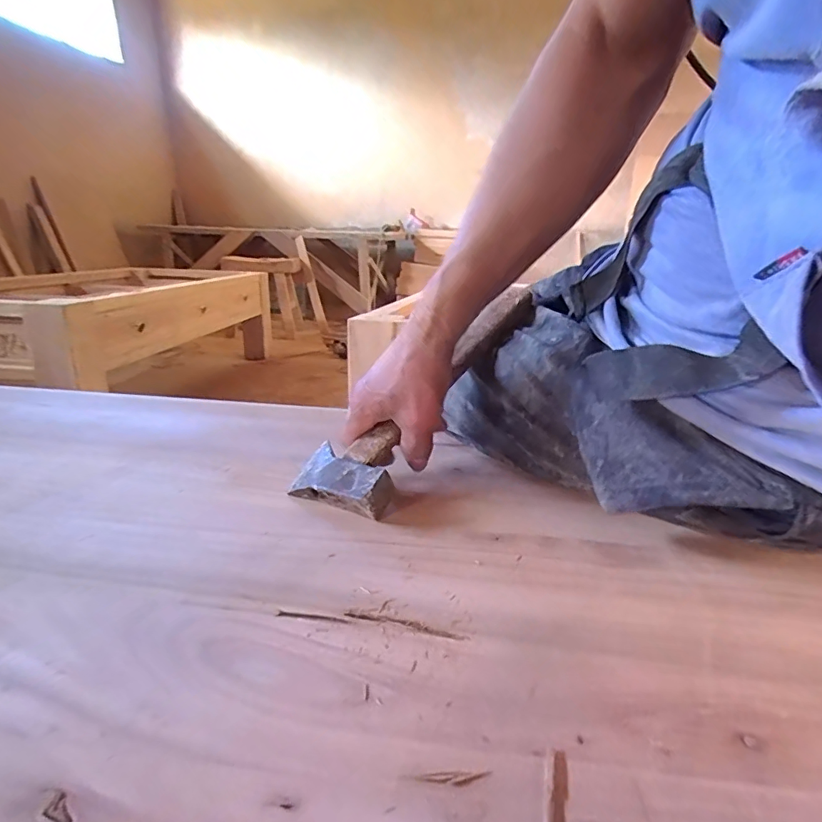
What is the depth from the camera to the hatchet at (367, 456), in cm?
46.6
